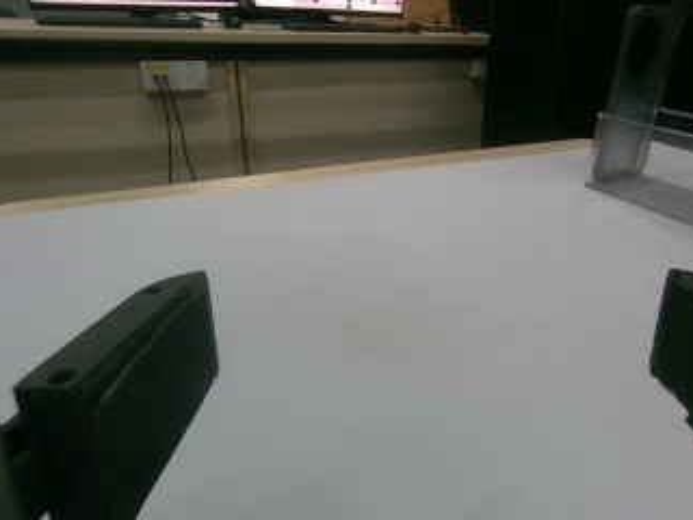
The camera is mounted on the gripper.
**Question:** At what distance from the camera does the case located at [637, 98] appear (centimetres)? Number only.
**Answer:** 42.7

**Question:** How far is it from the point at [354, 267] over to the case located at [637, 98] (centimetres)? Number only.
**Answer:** 33.9

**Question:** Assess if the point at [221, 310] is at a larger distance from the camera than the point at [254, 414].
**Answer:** yes

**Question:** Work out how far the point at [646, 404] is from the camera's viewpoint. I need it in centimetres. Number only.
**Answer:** 20.0

